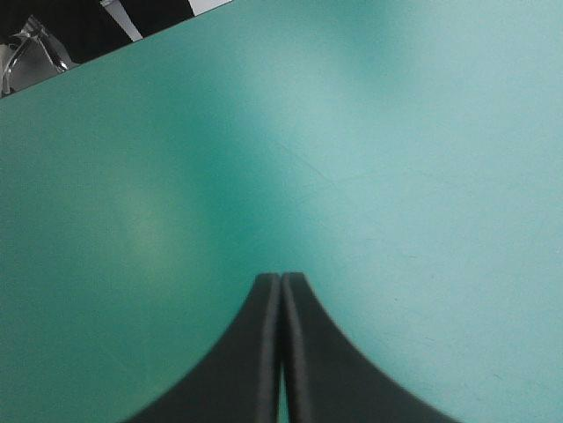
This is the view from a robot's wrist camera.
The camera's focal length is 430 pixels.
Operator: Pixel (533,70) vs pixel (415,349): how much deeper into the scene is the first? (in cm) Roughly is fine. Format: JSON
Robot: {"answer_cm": 8}
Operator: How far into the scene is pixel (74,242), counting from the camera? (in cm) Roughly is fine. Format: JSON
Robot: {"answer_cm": 53}
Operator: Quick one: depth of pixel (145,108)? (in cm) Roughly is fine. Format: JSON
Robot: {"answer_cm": 59}
